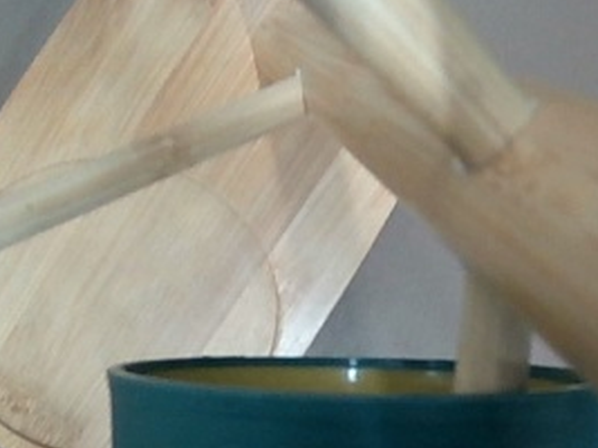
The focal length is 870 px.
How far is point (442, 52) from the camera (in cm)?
8.1
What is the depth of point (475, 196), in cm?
9.1
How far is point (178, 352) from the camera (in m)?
0.335
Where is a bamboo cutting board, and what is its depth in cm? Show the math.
Position in the image: (229, 260)
Edges: (1, 113), (319, 326)
Size in pixels = √((319 - 1)² + (326 - 113)²) = 383 px
Physical size ≈ 13.5 cm
Depth = focal length × physical size / size in pixels = 870 × 13.5 / 383 = 30.7 cm
